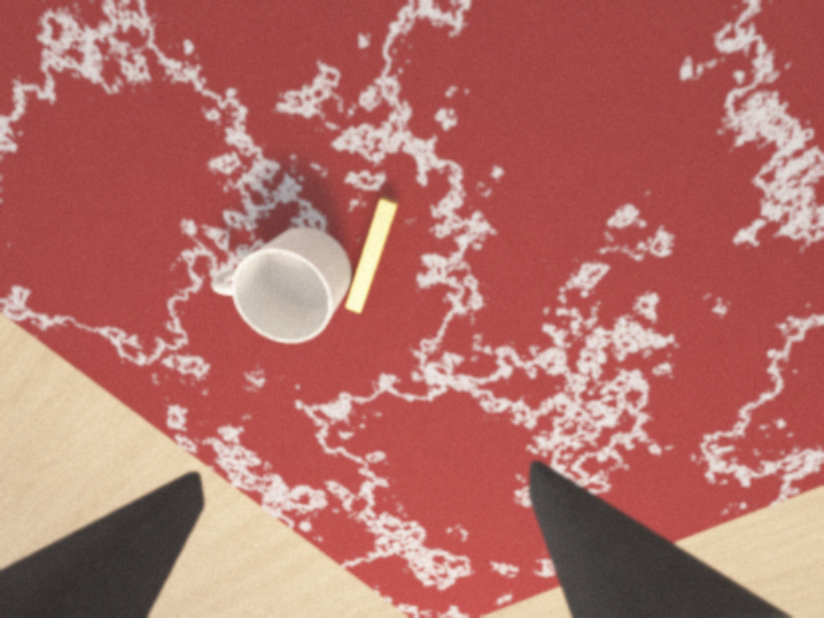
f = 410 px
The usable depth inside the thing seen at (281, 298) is 72 mm.
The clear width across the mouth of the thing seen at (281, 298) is 87 mm.
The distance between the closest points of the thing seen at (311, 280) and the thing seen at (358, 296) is 6 mm.
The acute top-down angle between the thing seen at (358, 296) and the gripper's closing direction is 70°.
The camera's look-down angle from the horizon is 64°.
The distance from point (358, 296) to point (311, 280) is 56 mm.
